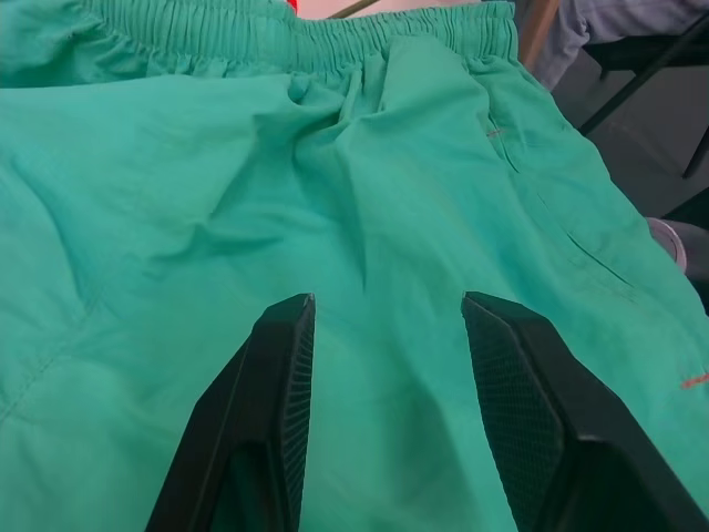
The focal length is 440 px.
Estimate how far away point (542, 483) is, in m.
0.07
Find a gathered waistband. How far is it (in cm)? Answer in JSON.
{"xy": [229, 30], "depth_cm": 17.6}
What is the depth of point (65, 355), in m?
0.11
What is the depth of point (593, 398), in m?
0.06
